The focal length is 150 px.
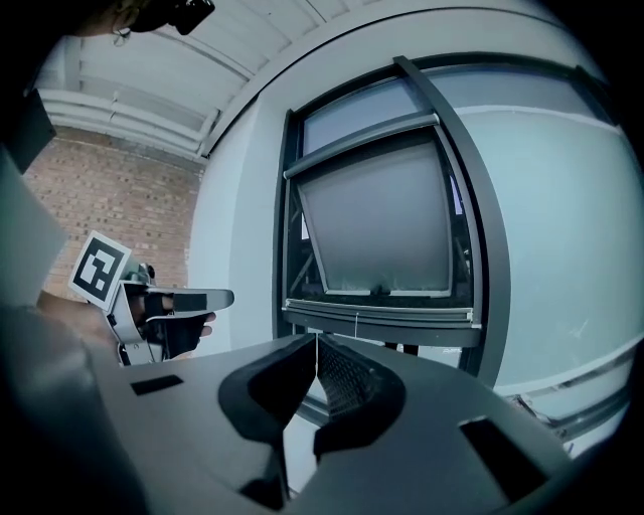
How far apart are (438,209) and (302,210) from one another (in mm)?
755

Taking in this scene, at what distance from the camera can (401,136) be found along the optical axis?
1.694 feet

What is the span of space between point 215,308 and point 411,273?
862 millimetres

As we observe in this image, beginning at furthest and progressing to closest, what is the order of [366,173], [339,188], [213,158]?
[213,158], [339,188], [366,173]

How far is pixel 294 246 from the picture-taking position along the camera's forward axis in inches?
33.98

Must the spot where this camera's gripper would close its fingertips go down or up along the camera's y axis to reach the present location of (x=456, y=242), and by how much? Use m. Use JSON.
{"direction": "up", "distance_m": 0.123}

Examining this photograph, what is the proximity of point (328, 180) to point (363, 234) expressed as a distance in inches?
14.99

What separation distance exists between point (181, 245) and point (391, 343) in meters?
1.846

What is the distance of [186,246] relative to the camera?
1251 millimetres

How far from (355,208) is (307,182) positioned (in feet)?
1.174

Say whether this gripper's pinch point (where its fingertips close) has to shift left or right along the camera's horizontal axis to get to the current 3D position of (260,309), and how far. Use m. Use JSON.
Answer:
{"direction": "left", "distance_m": 0.292}

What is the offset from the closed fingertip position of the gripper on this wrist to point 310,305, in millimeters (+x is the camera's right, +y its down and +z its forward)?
(-35, 166, 586)

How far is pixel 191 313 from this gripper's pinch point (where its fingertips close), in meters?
0.144

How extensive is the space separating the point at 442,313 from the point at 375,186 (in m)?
0.647

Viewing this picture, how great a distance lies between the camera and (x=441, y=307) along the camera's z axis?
1.418ft

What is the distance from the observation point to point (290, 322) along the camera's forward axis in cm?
75.6

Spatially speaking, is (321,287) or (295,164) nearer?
(295,164)

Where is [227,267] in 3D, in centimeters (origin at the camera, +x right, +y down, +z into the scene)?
(-40.1, 3.8, 61.0)

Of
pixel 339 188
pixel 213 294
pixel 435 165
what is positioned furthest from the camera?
pixel 339 188

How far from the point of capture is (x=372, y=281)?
889 mm

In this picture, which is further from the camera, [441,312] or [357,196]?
[357,196]

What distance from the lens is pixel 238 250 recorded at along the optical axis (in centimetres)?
65.5

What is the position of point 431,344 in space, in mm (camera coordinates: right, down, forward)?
(381, 294, 412)

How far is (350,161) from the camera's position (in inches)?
29.07

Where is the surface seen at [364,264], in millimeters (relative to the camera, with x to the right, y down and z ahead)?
(269, 33, 885)

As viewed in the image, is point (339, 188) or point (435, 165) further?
point (339, 188)

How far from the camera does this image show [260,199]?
0.770 metres
